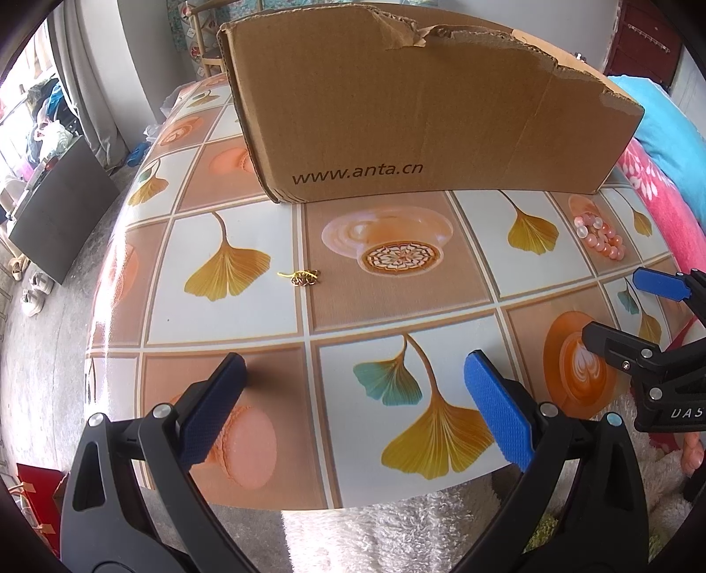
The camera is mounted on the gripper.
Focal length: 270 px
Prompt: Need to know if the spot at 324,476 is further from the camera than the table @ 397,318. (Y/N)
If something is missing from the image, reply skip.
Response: N

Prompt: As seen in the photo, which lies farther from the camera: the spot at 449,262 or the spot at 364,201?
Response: the spot at 364,201

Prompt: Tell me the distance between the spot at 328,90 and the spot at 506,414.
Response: about 144 millimeters

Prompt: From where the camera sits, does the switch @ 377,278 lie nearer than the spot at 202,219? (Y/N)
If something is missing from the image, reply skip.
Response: skip

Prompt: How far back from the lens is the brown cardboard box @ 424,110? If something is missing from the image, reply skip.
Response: about 112 millimeters

